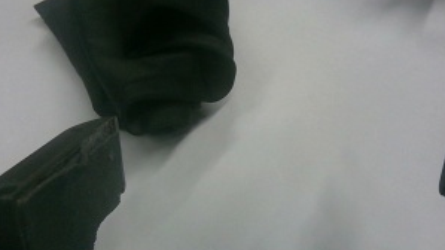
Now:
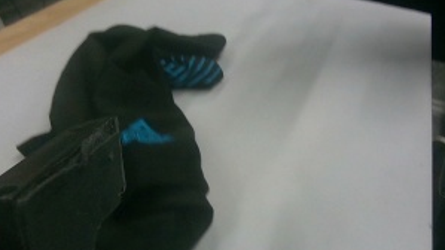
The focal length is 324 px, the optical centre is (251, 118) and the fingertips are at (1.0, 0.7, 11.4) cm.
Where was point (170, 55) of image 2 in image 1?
out of view
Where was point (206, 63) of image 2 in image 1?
out of view
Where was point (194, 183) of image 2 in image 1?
[219, 33]
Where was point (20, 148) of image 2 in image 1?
[37, 6]
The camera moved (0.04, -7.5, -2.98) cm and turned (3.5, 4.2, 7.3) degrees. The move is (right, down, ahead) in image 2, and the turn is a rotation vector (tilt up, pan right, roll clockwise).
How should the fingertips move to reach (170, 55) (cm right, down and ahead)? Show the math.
Match in image 1: out of view, so can't triangulate
Depth ≈ 33.6 cm
Right of the camera = (x - centre x) × depth / focal length = (170 - 251) × 33.6 / 324 = -8.4 cm
Down from the camera = (y - centre y) × depth / focal length = (55 - 118) × 33.6 / 324 = -6.5 cm
Offset = (right, down, depth) - fingertips = (-8.4, -6.5, 33.6) - (1.0, 0.7, 11.4) = (-9.4, -7.2, 22.2) cm
If I closed now, would that point be between the fingertips? no
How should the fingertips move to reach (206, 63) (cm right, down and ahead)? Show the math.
Match in image 1: out of view, so can't triangulate
Depth ≈ 35.1 cm
Right of the camera = (x - centre x) × depth / focal length = (206 - 251) × 35.1 / 324 = -4.9 cm
Down from the camera = (y - centre y) × depth / focal length = (63 - 118) × 35.1 / 324 = -6.0 cm
Offset = (right, down, depth) - fingertips = (-4.9, -6.0, 35.1) - (1.0, 0.7, 11.4) = (-5.9, -6.7, 23.7) cm
If I closed now, would that point be between the fingertips? no
